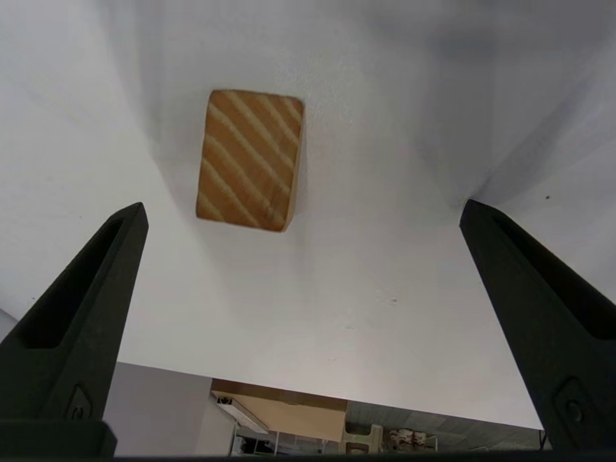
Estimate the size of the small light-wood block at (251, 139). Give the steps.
Actual size ≈ 3.5 cm
Edges: (242, 225), (257, 93)
Size in the image = √((257 − 242)² + (225 − 93)²) = 133 px
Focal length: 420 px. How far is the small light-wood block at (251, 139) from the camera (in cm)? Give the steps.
Depth = focal length × actual size / size in the image = 420 × 3.5 / 133 = 11.1 cm
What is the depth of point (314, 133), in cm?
11.7
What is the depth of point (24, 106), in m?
0.131
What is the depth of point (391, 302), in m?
0.188
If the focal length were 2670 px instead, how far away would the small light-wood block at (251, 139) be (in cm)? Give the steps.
Depth = focal length × actual size / size in the image = 2670 × 3.5 / 133 = 70.3 cm
